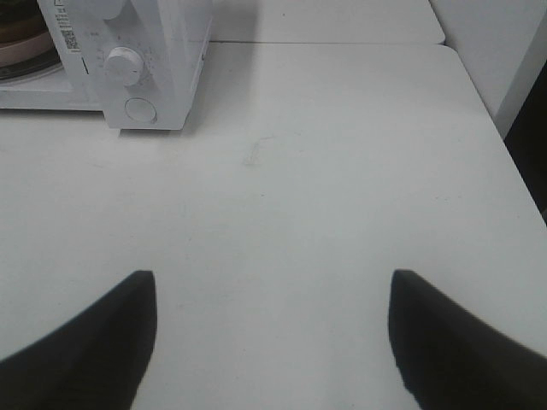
Give the sideways, vertical and forward/back distances from the fingertips to the microwave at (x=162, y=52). I need it in metres. Positive means left and down and forward.

+0.109, -0.045, +0.373

